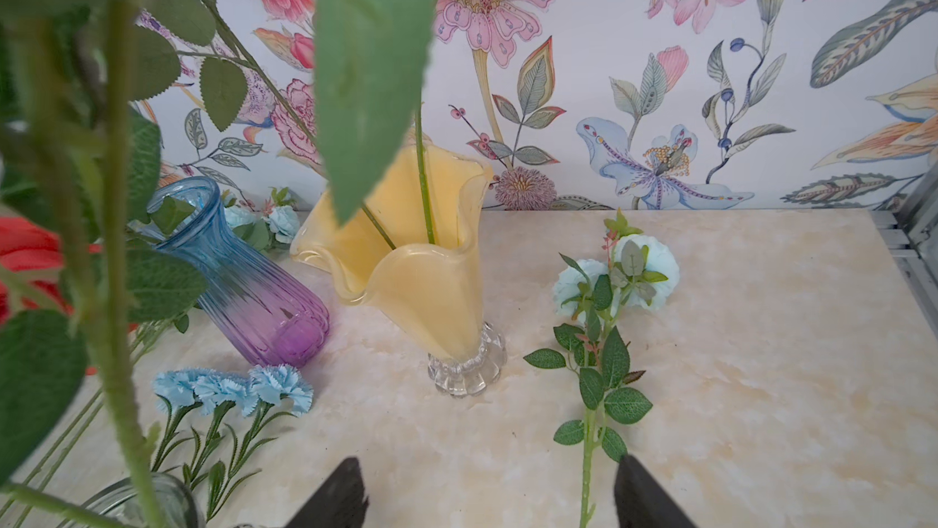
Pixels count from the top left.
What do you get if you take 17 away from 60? 60 minus 17 is 43.
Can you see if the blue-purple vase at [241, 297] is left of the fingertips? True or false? true
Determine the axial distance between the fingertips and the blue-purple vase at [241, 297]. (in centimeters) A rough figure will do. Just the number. 28
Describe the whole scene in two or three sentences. A beige marbled surface holds a pale yellow ruffled vase with stems in it, a blue-to-purple glass vase and several light blue flowers lying flat. Out-of-focus green stems and leaves fill the left foreground, along with something red. Behind it all is a white backdrop printed with colourful flowers, and two dark gripper tips show at the bottom edge.
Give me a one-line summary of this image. A gripper's view of a marble-look tabletop with vases and flower stems on it, against a floral-patterned backdrop.
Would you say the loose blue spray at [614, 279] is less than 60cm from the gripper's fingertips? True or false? true
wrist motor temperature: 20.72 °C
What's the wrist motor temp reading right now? The wrist motor temperature is 20.72 °C.
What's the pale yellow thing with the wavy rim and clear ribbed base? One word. Vase
